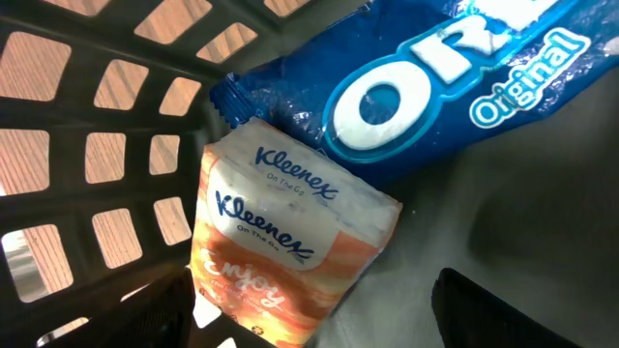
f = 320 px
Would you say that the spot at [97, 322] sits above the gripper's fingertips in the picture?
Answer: No.
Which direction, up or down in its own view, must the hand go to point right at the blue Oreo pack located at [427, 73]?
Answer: In the picture, up.
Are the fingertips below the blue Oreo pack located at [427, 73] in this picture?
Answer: Yes.
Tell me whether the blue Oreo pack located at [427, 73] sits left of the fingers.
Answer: no
